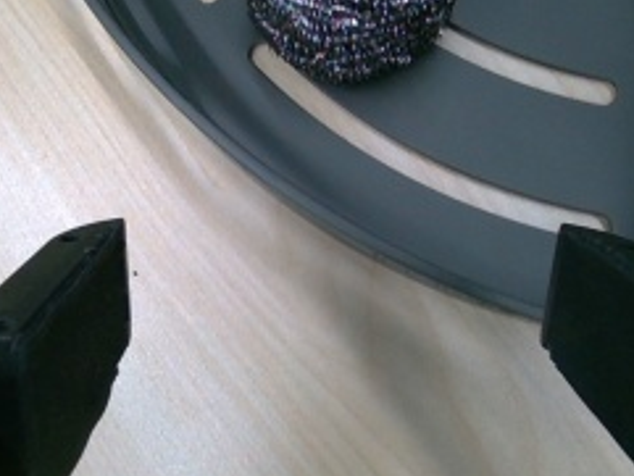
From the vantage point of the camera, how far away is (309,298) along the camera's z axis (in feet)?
0.56

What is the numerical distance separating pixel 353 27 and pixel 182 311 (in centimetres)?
9.5

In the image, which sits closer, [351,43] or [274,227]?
[351,43]

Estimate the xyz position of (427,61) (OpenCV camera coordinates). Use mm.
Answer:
(33, -53, 173)

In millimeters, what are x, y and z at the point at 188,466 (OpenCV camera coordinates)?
(-38, 67, 169)

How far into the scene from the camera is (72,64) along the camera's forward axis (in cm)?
17.9

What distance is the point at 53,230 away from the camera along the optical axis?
0.17 metres

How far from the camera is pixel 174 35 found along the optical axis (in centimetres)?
17.5

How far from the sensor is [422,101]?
6.78 inches

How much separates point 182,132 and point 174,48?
0.03 meters

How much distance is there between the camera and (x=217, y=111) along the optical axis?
0.17 m

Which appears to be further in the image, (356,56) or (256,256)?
(256,256)

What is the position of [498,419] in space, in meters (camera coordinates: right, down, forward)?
(0.051, 0.051, 0.167)

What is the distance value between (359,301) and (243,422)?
49 millimetres

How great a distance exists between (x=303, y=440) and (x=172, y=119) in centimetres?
10.5

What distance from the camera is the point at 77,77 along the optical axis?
0.586ft

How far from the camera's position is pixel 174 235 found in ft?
0.57

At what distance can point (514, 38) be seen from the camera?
173 millimetres

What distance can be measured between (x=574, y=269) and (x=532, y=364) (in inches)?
3.39

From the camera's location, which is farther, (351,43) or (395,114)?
(395,114)
